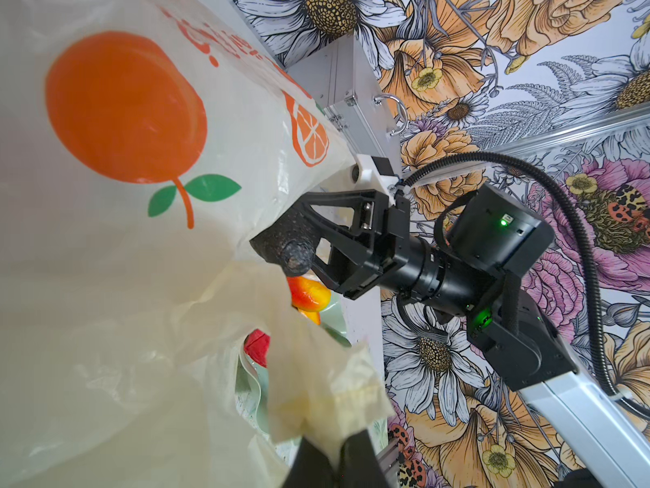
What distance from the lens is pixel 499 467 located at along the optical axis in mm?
646

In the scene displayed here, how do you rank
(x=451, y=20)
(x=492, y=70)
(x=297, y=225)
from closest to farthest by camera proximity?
(x=297, y=225), (x=451, y=20), (x=492, y=70)

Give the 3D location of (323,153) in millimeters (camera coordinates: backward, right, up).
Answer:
(-209, 0, 65)

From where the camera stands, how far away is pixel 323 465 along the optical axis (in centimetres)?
6.5

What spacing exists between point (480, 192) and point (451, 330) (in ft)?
2.09

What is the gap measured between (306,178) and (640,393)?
83.5 centimetres

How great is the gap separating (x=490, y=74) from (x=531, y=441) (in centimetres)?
78.9

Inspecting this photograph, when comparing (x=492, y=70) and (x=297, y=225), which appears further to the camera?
(x=492, y=70)

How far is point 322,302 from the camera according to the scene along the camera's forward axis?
0.38 m

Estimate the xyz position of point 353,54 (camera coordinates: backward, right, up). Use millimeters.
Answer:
(-437, 48, 290)

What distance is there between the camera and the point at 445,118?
0.70m

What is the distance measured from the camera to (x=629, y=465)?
242 millimetres

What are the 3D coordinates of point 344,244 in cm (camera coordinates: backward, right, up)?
(-22.3, 1.7, 0.0)

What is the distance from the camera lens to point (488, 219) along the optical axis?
22.6 cm

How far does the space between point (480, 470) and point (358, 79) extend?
2.803ft

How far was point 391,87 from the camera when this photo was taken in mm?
620

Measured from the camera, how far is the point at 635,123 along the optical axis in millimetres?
658

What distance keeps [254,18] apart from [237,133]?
49.4cm

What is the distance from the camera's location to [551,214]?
71.4 cm

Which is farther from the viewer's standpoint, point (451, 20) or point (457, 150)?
point (457, 150)

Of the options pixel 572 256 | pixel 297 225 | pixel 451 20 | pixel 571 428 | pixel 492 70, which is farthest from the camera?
pixel 572 256

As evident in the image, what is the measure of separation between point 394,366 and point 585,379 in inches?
24.90

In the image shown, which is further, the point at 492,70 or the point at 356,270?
the point at 492,70
